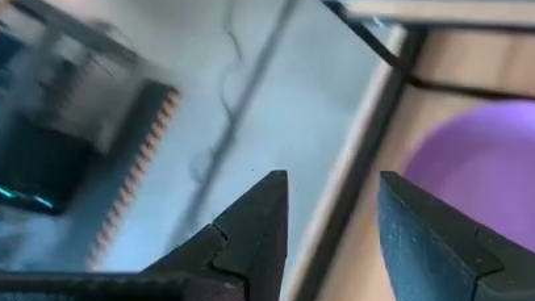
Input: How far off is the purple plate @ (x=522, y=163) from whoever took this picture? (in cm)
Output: The purple plate @ (x=522, y=163) sits about 35.1 cm away.
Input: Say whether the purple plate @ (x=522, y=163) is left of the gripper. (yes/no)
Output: No.
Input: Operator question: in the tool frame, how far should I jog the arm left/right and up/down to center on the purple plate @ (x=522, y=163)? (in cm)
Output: To line the gripper up with the purple plate @ (x=522, y=163) in its own frame, it should move 17.4 cm right and 10.1 cm down.
